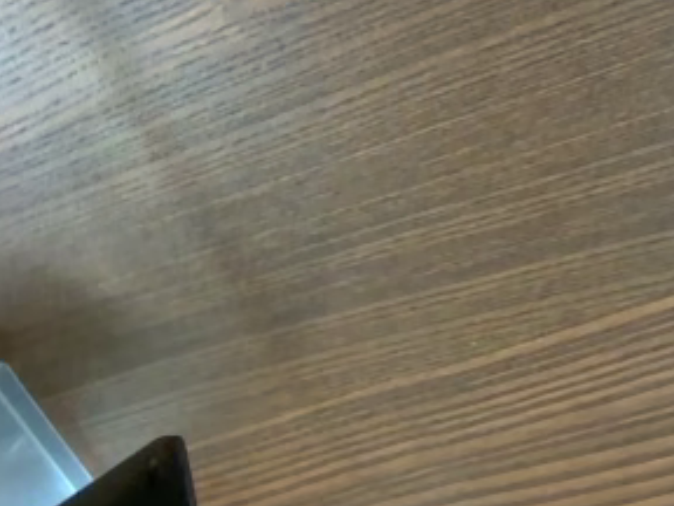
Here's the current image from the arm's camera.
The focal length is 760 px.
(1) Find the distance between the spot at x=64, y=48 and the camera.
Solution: It's roughly 22.8 centimetres from the lens.
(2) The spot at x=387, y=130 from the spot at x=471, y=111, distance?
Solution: Best guess: 2.5 centimetres.
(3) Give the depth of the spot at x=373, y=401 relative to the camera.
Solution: It's roughly 25.9 centimetres from the lens.
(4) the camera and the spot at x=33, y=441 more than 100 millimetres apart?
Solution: yes
